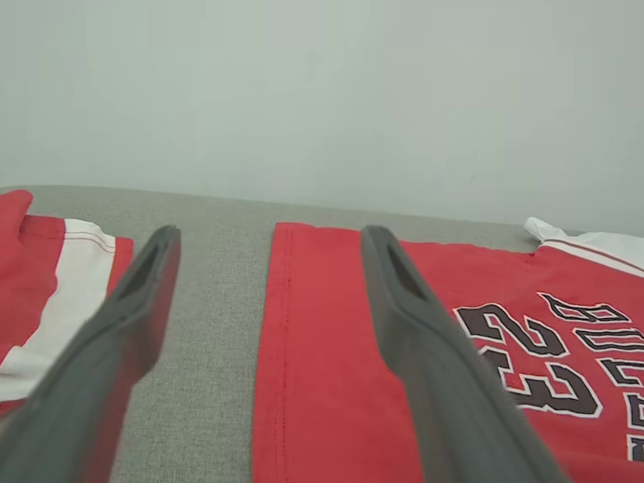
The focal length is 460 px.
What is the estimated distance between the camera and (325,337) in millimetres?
305

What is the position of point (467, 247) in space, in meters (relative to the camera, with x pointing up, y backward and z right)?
(-0.004, -0.441, 0.131)

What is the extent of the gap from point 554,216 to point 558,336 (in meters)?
0.435

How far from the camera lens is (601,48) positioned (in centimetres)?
61.0

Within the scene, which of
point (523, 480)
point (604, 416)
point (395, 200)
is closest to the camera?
point (523, 480)

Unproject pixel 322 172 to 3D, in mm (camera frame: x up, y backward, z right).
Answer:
(100, -650, -2)

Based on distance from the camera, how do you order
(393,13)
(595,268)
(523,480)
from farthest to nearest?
(393,13) → (595,268) → (523,480)

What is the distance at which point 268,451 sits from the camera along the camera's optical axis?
236 millimetres

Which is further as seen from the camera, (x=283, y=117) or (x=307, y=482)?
(x=283, y=117)

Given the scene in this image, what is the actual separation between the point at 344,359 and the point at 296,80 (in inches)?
15.99

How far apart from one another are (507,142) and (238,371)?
1.772 feet

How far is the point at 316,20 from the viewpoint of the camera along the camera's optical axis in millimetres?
545

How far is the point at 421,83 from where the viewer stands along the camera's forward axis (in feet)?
1.978

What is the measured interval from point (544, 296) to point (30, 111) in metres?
0.630

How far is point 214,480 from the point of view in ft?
0.737

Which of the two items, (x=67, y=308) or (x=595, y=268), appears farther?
(x=595, y=268)

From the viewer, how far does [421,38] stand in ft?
1.879

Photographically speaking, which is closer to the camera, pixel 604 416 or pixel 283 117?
pixel 604 416

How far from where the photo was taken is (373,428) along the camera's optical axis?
10.12 inches

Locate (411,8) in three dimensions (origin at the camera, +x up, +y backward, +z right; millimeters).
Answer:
(289, -553, 111)

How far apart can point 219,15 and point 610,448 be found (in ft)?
1.790

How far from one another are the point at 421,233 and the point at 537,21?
33.7 cm

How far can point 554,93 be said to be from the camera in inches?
24.92
